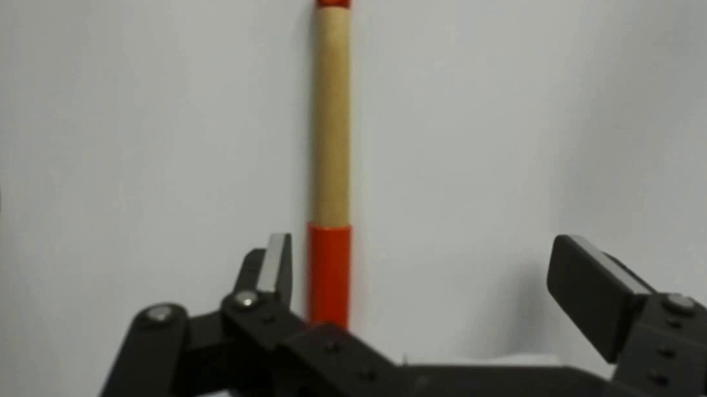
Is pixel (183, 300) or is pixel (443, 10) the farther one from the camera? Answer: pixel (183, 300)
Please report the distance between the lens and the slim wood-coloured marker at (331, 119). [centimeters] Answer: 17.6 cm.
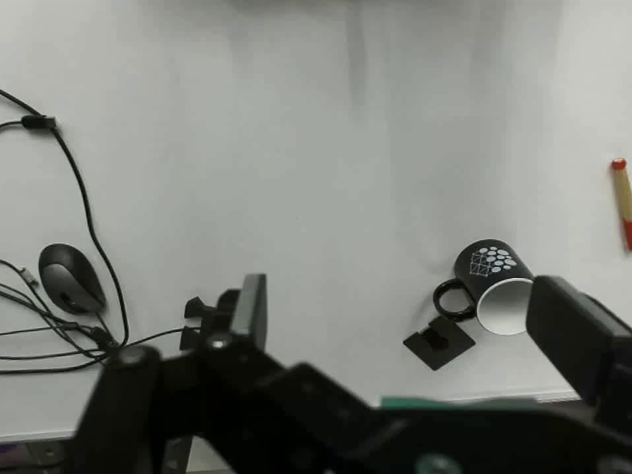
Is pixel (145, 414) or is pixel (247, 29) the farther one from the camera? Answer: pixel (247, 29)
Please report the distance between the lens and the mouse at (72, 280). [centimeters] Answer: 65.1 cm.
